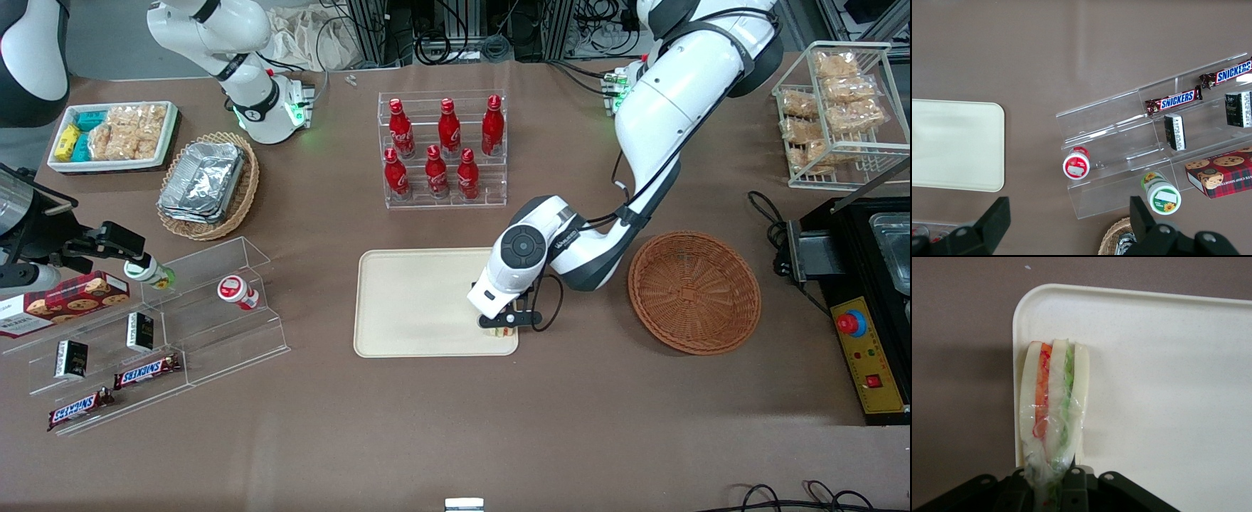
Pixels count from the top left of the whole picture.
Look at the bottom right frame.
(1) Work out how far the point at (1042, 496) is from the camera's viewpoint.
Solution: about 0.11 m
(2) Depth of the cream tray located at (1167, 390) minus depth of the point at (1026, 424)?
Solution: about 0.08 m
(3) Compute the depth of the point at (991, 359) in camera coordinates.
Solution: about 0.19 m
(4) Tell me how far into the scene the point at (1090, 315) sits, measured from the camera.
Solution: about 0.18 m
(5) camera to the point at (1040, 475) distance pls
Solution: about 0.11 m
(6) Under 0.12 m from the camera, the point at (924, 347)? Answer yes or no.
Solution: no
